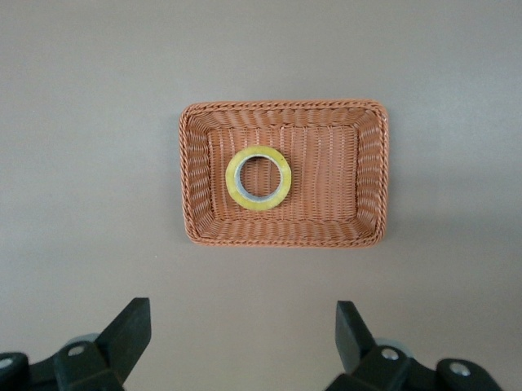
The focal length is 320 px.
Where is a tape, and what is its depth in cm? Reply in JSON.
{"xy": [253, 203], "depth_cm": 55.0}
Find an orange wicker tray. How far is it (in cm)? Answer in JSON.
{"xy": [332, 142], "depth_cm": 56.8}
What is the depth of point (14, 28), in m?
0.588
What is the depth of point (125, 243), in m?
0.630
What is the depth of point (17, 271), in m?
0.656
